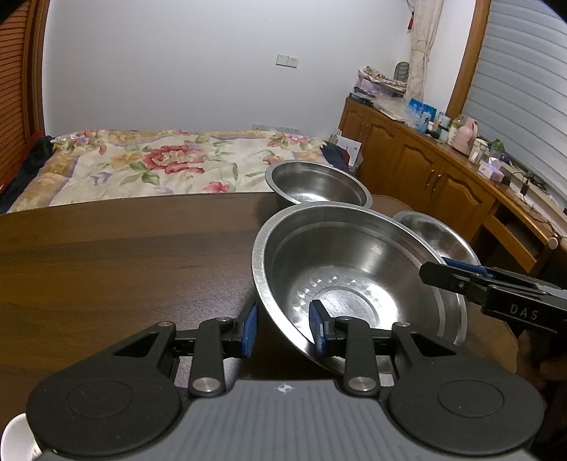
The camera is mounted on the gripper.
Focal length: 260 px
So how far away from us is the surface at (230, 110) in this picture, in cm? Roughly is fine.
Approx. 182 centimetres.
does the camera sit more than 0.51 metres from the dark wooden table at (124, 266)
No.
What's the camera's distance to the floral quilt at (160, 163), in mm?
Approx. 903 millimetres.
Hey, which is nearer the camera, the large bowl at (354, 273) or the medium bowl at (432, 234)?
The large bowl.
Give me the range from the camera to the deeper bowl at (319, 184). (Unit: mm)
Approx. 354 millimetres.
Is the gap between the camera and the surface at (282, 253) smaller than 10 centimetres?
No.
